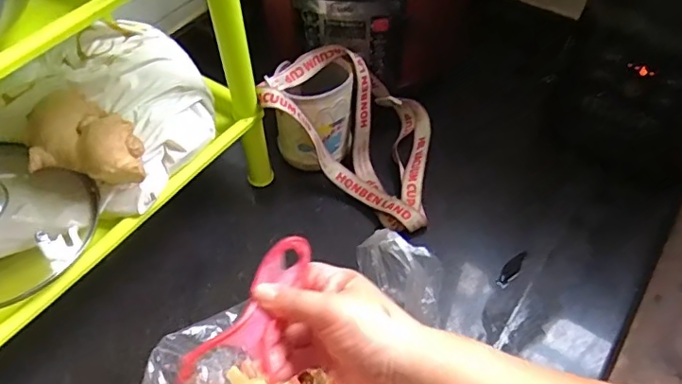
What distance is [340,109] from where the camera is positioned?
620 millimetres

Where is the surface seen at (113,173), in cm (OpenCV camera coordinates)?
(-20.0, -1.6, 46.9)

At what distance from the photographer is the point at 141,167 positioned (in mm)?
480

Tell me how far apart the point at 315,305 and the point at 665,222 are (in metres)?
0.45

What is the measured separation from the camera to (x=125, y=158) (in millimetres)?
473

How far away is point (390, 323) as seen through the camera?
326 millimetres

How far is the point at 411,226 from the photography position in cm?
59.4

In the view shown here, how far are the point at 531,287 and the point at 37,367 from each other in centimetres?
49.5

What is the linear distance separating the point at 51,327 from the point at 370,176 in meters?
0.38

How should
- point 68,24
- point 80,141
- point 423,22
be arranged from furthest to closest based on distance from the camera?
1. point 423,22
2. point 80,141
3. point 68,24

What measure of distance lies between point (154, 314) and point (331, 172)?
24.7 centimetres

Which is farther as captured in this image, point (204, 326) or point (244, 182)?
point (244, 182)

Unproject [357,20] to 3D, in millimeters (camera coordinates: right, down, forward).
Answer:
(19, -195, 606)

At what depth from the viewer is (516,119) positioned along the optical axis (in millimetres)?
793

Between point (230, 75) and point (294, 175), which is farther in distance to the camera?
point (294, 175)

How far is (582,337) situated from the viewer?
52.6 centimetres

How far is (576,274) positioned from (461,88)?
0.36 meters

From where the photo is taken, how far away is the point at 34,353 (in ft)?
1.67

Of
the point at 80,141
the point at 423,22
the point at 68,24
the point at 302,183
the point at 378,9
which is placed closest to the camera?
the point at 68,24

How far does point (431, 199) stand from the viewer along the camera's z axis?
0.85 metres

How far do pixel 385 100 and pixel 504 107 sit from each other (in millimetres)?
232

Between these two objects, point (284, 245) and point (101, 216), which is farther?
point (101, 216)

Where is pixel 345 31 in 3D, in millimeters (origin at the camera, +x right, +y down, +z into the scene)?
(5, -186, 621)
